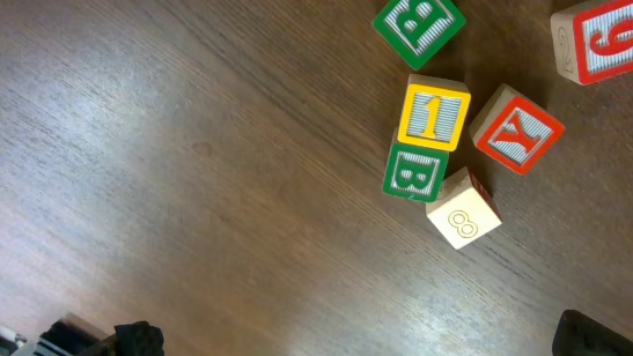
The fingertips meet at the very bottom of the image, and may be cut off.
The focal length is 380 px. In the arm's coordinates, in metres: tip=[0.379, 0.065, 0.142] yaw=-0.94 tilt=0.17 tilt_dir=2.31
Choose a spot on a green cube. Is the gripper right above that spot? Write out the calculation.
Green cube: pixel (417, 163)
Spot straight below the gripper: (383, 169)
Gap right in the picture ≈ 0.018 m
Gap up in the picture ≈ 0.006 m
Picture right, in the arm's axes = (cos(yaw), sin(yaw)) = (cos(-0.94), sin(-0.94)) = (0.590, -0.808)
Picture up, in the arm's axes = (-sin(yaw), cos(yaw)) = (0.808, 0.590)
Move = gap right × picture right + gap up × picture up = 0.018 × (0.590, -0.808) + 0.006 × (0.808, 0.590) = (0.015, -0.011) m
New position = tip + move = (0.379, 0.065) + (0.015, -0.011) = (0.394, 0.054) m
Distance to move = √(0.015² + (-0.011)²) = 0.019 m
Lined up (within 0.02 m)? 0.019 < 0.02, so yes
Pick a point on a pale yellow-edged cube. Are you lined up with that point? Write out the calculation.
Pale yellow-edged cube: pixel (463, 214)
Spot straight below the gripper: (383, 169)
Gap right in the picture ≈ 0.046 m
Gap up in the picture ≈ -0.022 m
Picture right, in the arm's axes = (cos(yaw), sin(yaw)) = (cos(-0.94), sin(-0.94)) = (0.590, -0.808)
Picture up, in the arm's axes = (-sin(yaw), cos(yaw)) = (0.808, 0.590)
Move = gap right × picture right + gap up × picture up = 0.046 × (0.590, -0.808) + (-0.022) × (0.808, 0.590) = (0.009, -0.050) m
New position = tip + move = (0.379, 0.065) + (0.009, -0.050) = (0.388, 0.015) m
Distance to move = √(0.009² + (-0.050)²) = 0.051 m
Lined up (within 0.02 m)? 0.051 ≥ 0.02, so no
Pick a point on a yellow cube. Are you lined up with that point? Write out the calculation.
Yellow cube: pixel (436, 97)
Spot straight below the gripper: (383, 169)
Gap right in the picture ≈ 0.024 m
Gap up in the picture ≈ 0.040 m
Picture right, in the arm's axes = (cos(yaw), sin(yaw)) = (cos(-0.94), sin(-0.94)) = (0.590, -0.808)
Picture up, in the arm's axes = (-sin(yaw), cos(yaw)) = (0.808, 0.590)
Move = gap right × picture right + gap up × picture up = 0.024 × (0.590, -0.808) + 0.040 × (0.808, 0.590) = (0.046, 0.004) m
New position = tip + move = (0.379, 0.065) + (0.046, 0.004) = (0.425, 0.069) m
Distance to move = √(0.046² + 0.004²) = 0.046 m
Lined up (within 0.02 m)? 0.046 ≥ 0.02, so no
